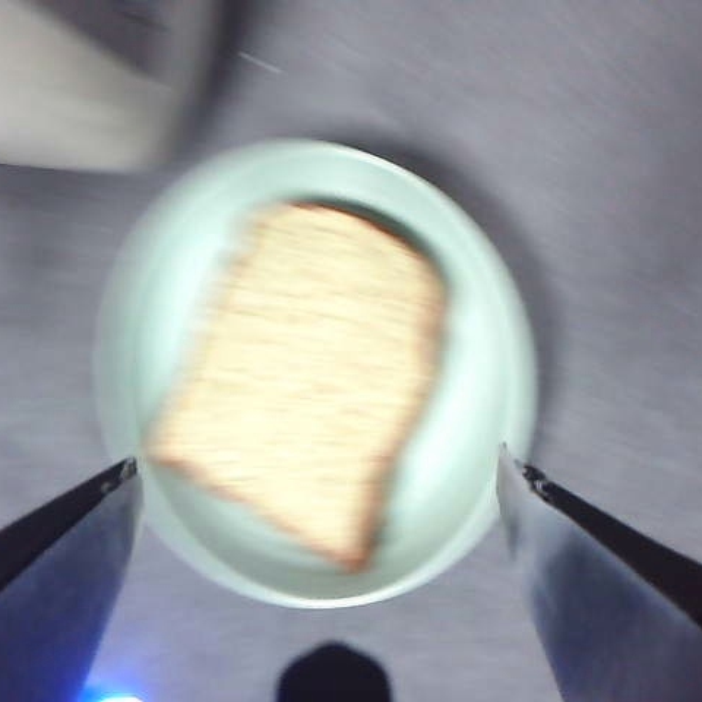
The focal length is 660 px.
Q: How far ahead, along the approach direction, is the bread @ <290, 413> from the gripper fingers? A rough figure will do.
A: 6 inches
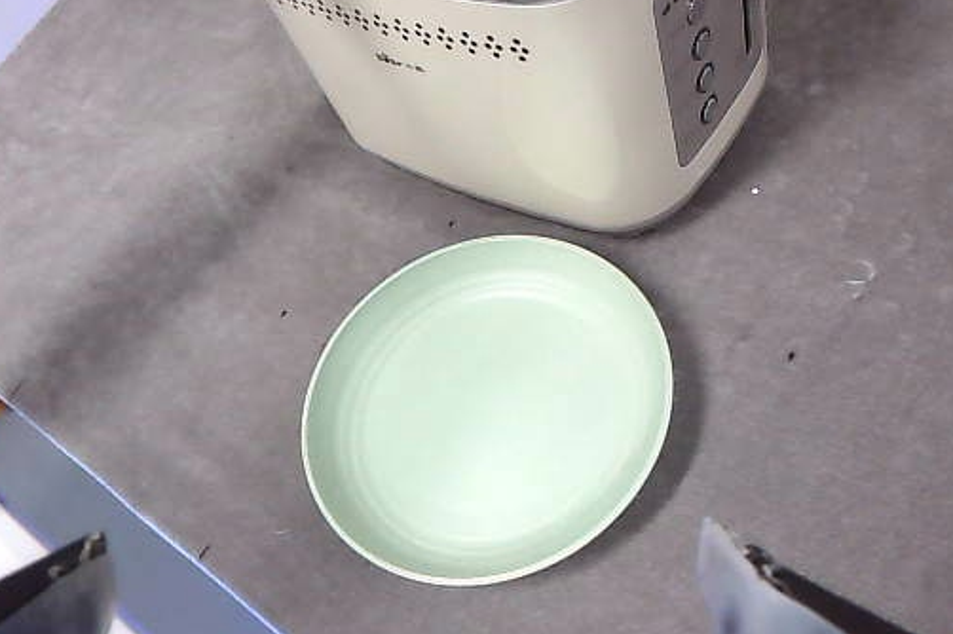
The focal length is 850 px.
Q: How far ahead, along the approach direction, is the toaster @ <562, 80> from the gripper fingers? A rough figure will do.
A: 11 inches
